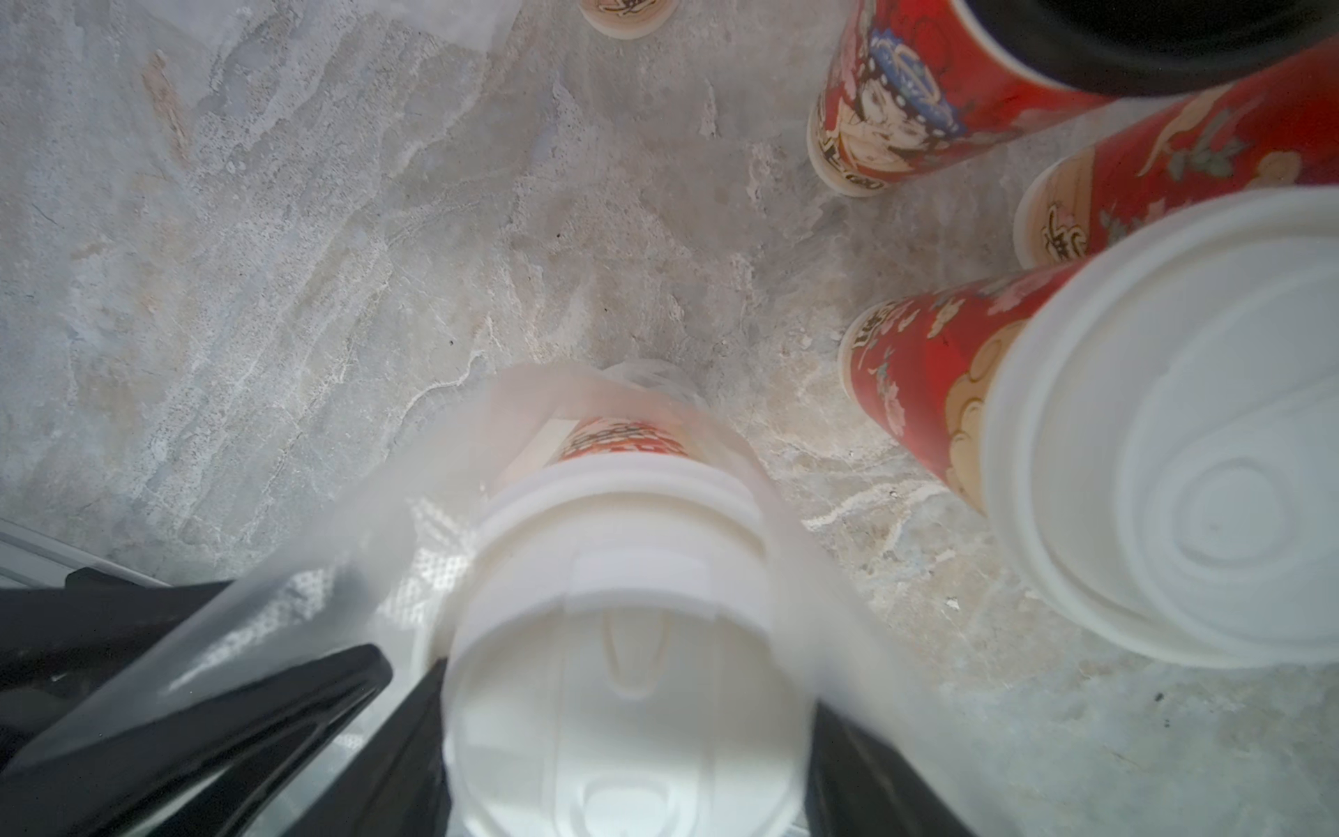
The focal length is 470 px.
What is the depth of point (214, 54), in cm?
26.9
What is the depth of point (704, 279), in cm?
26.5
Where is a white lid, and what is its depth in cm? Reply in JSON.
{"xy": [1160, 448], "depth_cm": 8.6}
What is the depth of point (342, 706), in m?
0.111
